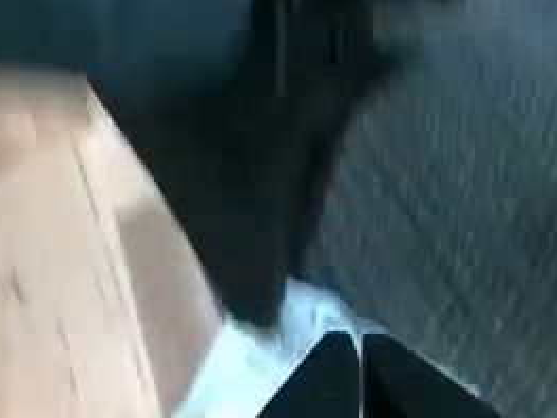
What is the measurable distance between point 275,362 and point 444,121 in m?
0.09

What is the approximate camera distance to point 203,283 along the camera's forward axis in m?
0.20

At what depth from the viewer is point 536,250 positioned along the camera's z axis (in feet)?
0.61

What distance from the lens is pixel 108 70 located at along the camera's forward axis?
0.261 ft

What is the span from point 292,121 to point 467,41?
0.12 metres

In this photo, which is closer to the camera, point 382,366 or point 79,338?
point 382,366

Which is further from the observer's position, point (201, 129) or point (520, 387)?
point (520, 387)

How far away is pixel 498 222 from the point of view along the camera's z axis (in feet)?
0.63

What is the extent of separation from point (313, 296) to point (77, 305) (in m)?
0.07

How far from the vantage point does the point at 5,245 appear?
227mm

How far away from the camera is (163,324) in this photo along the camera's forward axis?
7.84 inches

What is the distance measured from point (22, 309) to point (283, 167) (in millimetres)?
115

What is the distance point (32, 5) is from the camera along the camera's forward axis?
69 millimetres

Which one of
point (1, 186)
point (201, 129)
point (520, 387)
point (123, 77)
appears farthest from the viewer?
point (1, 186)

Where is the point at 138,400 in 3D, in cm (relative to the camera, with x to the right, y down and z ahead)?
(-3.9, 5.3, 18.9)

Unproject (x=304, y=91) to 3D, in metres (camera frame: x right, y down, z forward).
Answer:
(0.005, -0.022, 0.132)

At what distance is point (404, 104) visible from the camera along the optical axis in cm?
22.0

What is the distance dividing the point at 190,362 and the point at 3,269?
76 mm

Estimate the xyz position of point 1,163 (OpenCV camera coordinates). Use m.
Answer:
(-0.099, -0.016, 0.247)

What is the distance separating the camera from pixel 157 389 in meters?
0.19

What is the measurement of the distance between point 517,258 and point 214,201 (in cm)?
8.8

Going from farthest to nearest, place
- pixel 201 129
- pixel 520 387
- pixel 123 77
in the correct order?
pixel 520 387 → pixel 201 129 → pixel 123 77

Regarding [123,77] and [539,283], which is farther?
[539,283]
